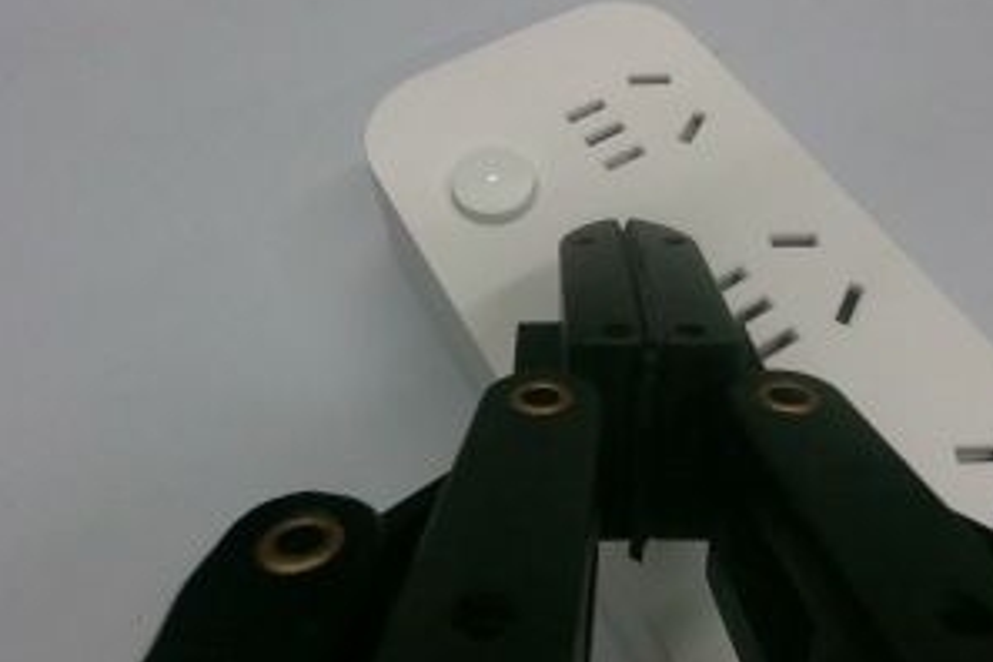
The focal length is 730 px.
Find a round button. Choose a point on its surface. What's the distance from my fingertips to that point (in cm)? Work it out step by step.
Where the fingertips would meet: at (604, 289), depth ≈ 10.8 cm
Round button: at (496, 178), depth ≈ 12.5 cm
Ahead = object depth − fingertip depth = 12.5 − 10.8 = 1.7 cm
Right of the fingertips ≈ -1.8 cm
Down from the fingertips ≈ -2.0 cm
Total distance = √(ahead² + right² + down²) = √(1.7² + (-1.8)² + (-2.0)²) = 3.2 cm
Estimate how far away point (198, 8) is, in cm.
19.4
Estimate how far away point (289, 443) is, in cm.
13.7
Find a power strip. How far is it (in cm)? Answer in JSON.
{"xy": [590, 122], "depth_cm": 13.3}
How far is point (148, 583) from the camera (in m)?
0.13
